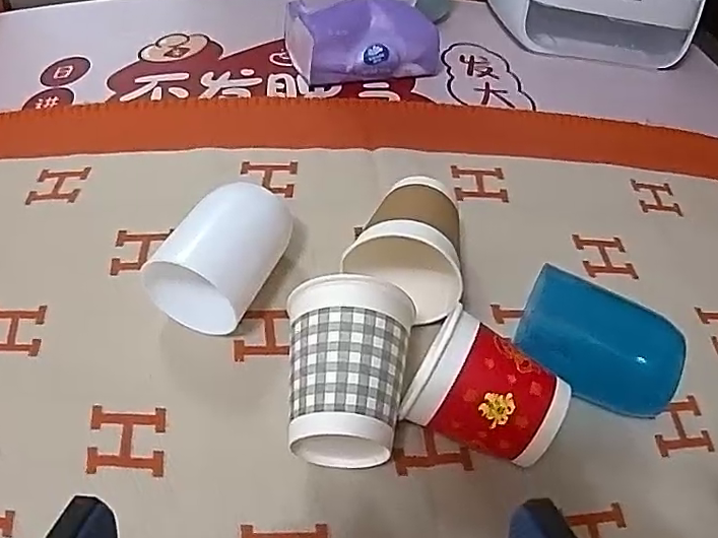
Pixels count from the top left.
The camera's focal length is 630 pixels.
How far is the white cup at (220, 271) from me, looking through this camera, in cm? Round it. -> 37 centimeters
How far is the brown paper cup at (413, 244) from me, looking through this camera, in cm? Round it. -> 37 centimeters
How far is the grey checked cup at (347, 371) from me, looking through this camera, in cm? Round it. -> 32 centimeters
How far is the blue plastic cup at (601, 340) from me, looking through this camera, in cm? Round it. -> 34 centimeters
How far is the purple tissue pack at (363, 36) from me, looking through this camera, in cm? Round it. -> 57 centimeters
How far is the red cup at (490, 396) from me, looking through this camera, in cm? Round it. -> 31 centimeters
